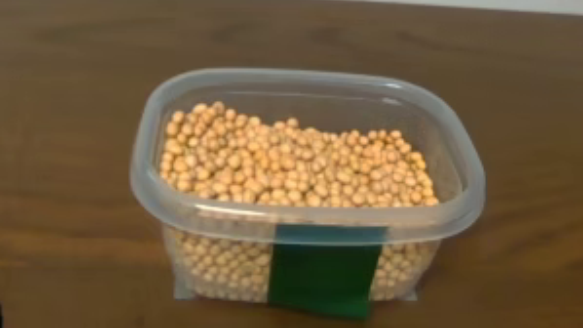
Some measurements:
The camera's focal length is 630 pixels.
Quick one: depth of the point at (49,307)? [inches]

12.0 in

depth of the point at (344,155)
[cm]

33.1 cm

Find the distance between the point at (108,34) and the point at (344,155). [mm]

281 mm

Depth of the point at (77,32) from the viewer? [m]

0.514 m

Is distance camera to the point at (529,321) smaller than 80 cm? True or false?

true

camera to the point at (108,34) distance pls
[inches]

20.5 in

